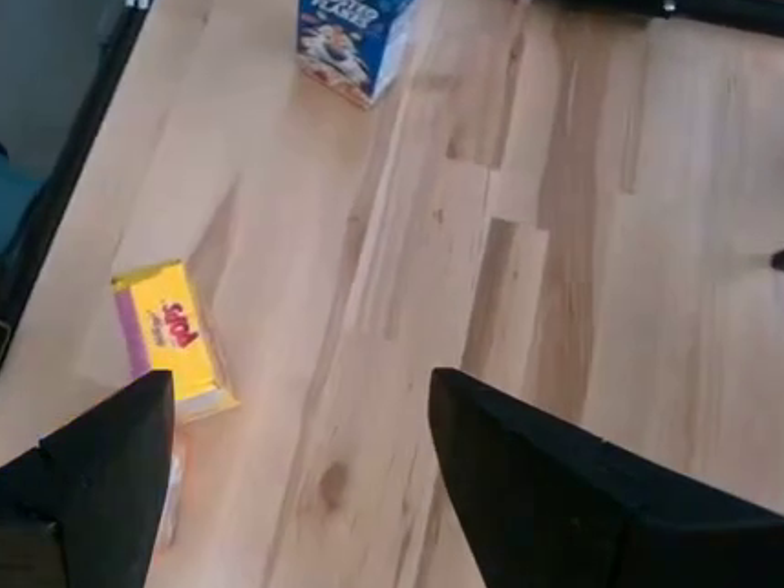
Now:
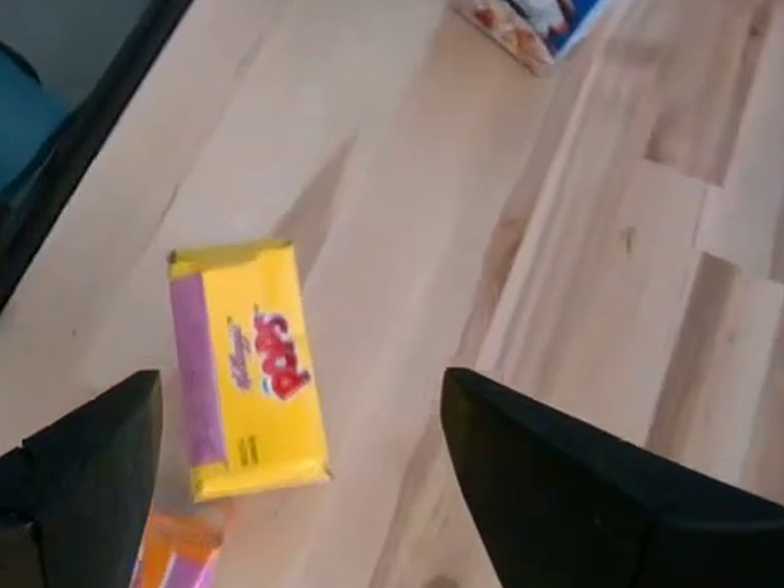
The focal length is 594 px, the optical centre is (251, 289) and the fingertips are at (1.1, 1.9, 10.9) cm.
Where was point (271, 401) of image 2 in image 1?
[177, 350]
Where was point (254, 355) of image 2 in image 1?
[164, 326]
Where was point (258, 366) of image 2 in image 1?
[167, 332]
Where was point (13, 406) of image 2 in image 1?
[32, 400]
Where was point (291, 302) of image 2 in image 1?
[184, 293]
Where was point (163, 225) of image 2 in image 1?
[117, 256]
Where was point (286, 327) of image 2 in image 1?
[181, 309]
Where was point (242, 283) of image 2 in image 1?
[154, 288]
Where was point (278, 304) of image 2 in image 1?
[176, 296]
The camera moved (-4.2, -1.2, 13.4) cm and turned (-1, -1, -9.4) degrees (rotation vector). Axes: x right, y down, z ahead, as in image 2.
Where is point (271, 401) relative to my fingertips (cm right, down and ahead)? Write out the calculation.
Match in image 1: (177, 350)
Lens distortion: small
Corrected for the turn = (177, 350) rotated by (1, 1, 9.4) degrees = (179, 327)
Shift in x = 179 - 271 = -92 px
Pixels from centre = 179 - 251 = -72 px
Depth = (focal length * move right - pixels from centre * move ahead) / shift = (594 * (-4.2) - (-72) * 13.4) / (-92) = (-2494.8 - (-964.8)) / (-92) = -1530 / (-92) = 16.6 cm
Right of the camera = (x - centre x) * depth / focal length = (271 - 251) * 16.6 / 594 = 0.6 cm
Down from the camera = (y - centre y) * depth / focal length = (401 - 289) * 16.6 / 594 = 3.1 cm
Offset = (right, down, depth) - fingertips = (0.6, 3.1, 16.6) - (1.1, 1.9, 10.9) = (-0.5, 1.2, 5.7) cm
Would closing now pinch that exact spot? no
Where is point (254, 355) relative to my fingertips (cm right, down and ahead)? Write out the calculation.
Match in image 1: (164, 326)
Lens distortion: small
Corrected for the turn = (164, 326) rotated by (1, 1, 9.4) degrees = (171, 302)
Shift in x = 171 - 254 = -83 px
Pixels from centre = 171 - 251 = -80 px
Depth = (focal length * move right - pixels from centre * move ahead) / shift = (594 * (-4.2) - (-80) * 13.4) / (-83) = (-2494.8 - (-1072)) / (-83) = -1422.8 / (-83) = 17.1 cm
Right of the camera = (x - centre x) * depth / focal length = (254 - 251) * 17.1 / 594 = 0.1 cm
Down from the camera = (y - centre y) * depth / focal length = (355 - 289) * 17.1 / 594 = 1.9 cm
Offset = (right, down, depth) - fingertips = (0.1, 1.9, 17.1) - (1.1, 1.9, 10.9) = (-1.0, 0.0, 6.2) cm
Would closing now pinch that exact spot? no
